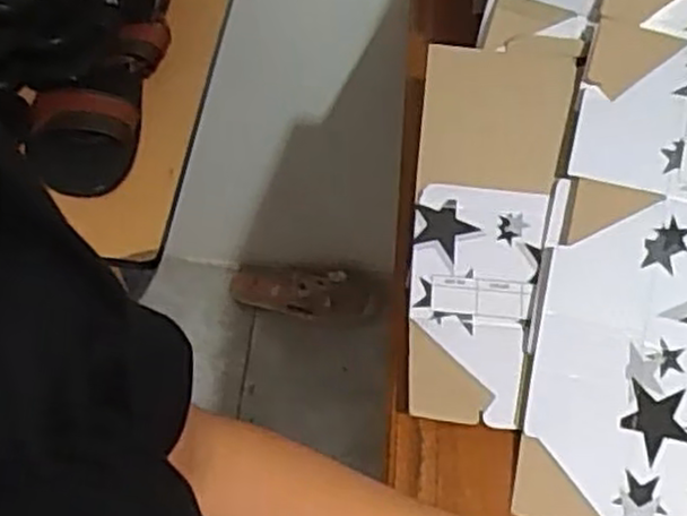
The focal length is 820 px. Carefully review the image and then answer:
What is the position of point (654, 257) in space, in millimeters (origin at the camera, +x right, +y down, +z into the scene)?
(257, 0, 665)

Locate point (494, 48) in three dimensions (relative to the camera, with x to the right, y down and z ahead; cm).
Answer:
(13.5, -18.8, 71.8)

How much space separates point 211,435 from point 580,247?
37.8 centimetres

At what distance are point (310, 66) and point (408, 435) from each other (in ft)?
2.102

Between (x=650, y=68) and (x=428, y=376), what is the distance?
326 mm

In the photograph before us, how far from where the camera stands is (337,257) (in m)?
1.484

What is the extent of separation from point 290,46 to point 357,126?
162mm

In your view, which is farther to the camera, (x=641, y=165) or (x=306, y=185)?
(x=306, y=185)

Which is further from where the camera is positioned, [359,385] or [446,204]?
[359,385]

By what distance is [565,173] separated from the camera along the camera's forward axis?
0.691 m

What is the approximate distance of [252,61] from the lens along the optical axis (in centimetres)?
114.2

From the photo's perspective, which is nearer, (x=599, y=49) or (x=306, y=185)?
(x=599, y=49)

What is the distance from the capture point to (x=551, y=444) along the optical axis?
628 millimetres

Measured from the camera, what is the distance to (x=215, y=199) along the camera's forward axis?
140.9 cm

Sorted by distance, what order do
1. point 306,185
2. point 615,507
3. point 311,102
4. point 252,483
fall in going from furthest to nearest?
point 306,185
point 311,102
point 615,507
point 252,483

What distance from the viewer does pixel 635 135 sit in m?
0.684

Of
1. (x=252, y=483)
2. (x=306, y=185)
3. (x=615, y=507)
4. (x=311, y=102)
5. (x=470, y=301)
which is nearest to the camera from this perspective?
(x=252, y=483)

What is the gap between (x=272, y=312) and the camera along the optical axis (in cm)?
149.1

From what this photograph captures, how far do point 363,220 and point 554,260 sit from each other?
709 mm

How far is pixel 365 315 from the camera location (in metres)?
1.442

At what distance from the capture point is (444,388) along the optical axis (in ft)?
2.115

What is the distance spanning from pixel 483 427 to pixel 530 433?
1.44 inches

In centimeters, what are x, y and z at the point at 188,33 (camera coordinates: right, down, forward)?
(-17.3, -25.0, 90.5)
